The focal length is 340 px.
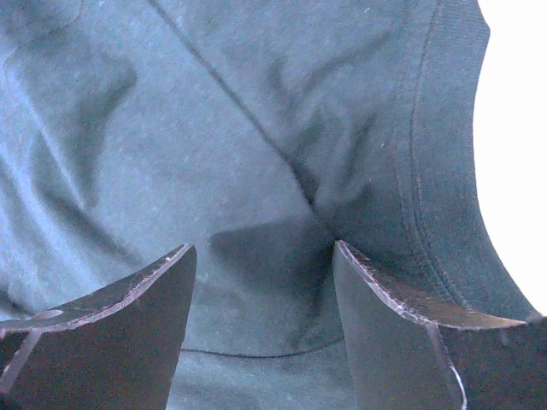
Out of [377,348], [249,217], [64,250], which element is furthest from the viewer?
[64,250]

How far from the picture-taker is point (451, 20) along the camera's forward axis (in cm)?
11.9

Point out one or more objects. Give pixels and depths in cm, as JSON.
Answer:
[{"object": "stitched hem", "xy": [427, 171], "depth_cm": 12.9}]

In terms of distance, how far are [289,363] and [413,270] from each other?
72mm

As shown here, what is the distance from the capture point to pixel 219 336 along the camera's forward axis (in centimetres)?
16.3

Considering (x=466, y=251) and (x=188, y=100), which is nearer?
(x=466, y=251)

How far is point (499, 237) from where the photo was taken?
4.94 inches

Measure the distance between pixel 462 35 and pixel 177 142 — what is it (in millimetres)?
123

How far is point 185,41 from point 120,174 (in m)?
0.07

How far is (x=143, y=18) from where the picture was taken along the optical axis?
0.523ft

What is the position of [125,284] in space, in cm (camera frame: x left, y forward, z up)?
(4.3, 9.7, -2.2)

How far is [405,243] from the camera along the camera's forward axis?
0.437ft

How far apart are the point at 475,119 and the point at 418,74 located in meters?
0.03

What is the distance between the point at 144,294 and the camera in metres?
0.09

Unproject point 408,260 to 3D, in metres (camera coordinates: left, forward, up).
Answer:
(-0.053, 0.134, -0.021)

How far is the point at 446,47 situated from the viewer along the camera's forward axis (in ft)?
0.40

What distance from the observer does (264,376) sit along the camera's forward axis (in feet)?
0.53

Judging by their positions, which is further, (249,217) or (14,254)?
(14,254)
